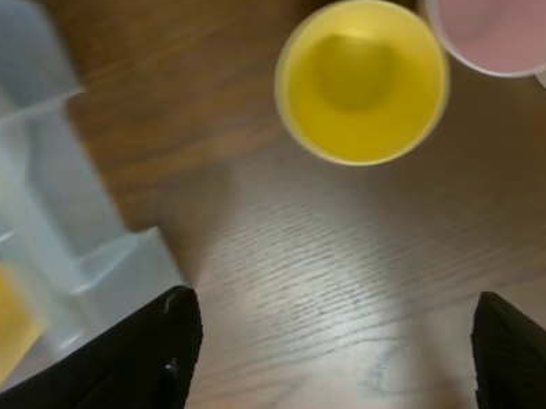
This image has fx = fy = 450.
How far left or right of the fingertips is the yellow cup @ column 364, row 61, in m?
0.02 meters right
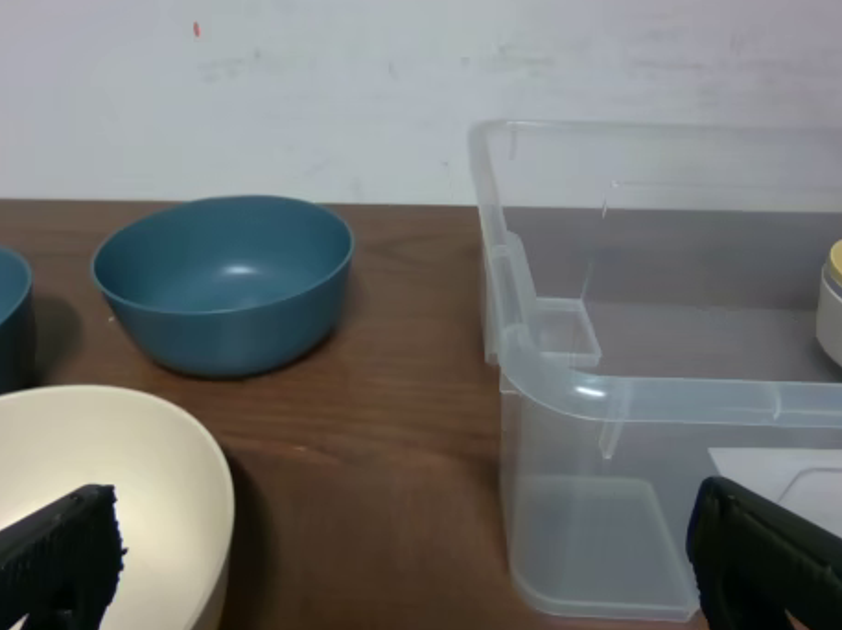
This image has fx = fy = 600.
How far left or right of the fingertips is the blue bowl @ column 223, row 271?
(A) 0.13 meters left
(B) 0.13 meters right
(A) 0.13 meters left
